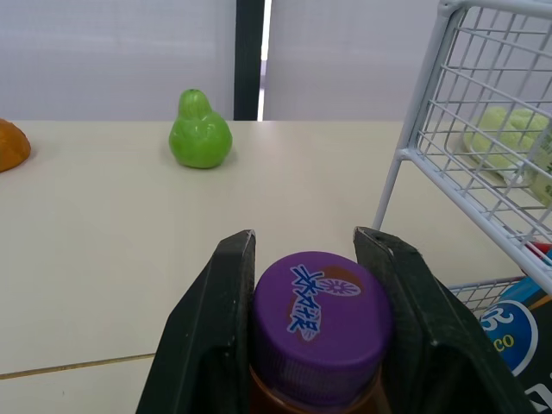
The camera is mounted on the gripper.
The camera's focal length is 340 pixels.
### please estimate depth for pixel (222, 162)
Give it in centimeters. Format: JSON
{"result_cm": 42.6}

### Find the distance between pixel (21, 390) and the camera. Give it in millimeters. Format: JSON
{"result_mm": 191}

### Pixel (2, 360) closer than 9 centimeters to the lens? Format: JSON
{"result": false}

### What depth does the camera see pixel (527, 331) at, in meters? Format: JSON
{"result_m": 0.144}

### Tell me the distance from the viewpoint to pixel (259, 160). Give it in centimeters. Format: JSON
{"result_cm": 43.9}

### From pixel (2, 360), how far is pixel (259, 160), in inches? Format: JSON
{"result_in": 12.5}

